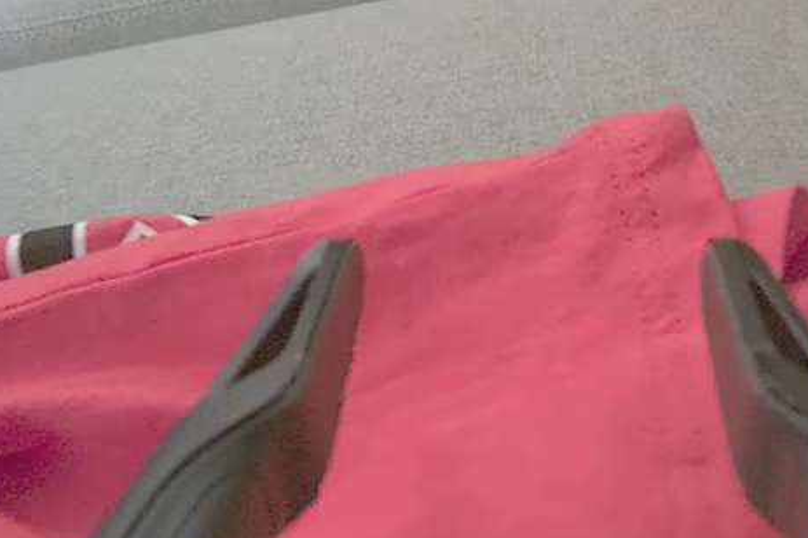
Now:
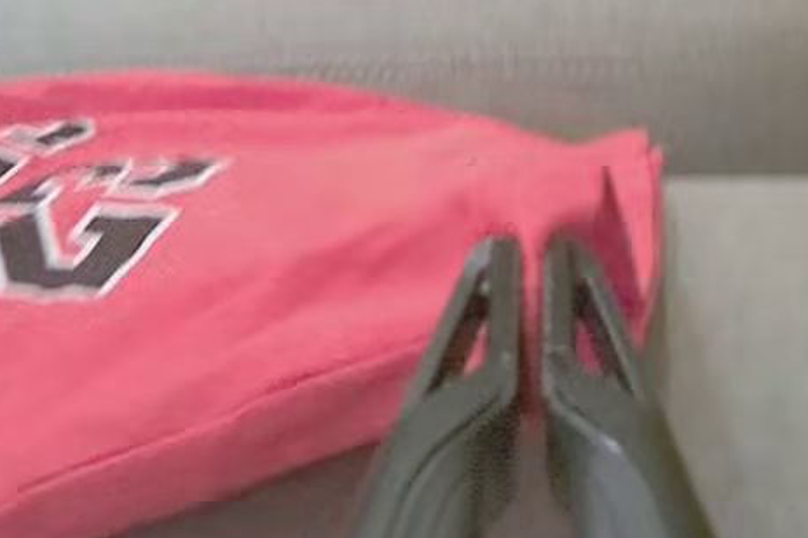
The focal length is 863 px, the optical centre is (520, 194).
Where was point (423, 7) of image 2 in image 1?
out of view
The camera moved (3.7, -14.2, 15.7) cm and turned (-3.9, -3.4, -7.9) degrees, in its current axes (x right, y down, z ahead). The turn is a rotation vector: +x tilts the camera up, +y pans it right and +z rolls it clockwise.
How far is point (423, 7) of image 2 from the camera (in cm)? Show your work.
Same point in image 1: out of view, so can't triangulate
Depth ≈ 40.5 cm
